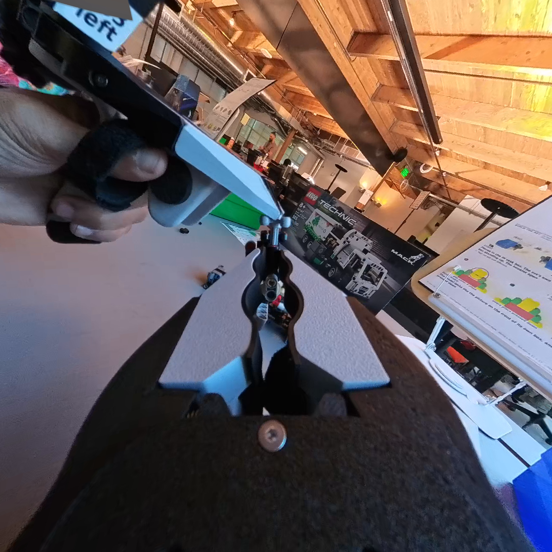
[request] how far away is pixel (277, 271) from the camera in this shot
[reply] Around 0.141 metres
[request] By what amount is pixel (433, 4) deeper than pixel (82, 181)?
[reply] Around 2.702 metres
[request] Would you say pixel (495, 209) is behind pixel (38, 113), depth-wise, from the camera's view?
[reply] Yes
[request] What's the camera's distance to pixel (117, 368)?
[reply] Around 0.166 metres
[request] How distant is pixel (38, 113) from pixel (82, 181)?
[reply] Around 0.034 metres
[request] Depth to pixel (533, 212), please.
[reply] Around 0.489 metres
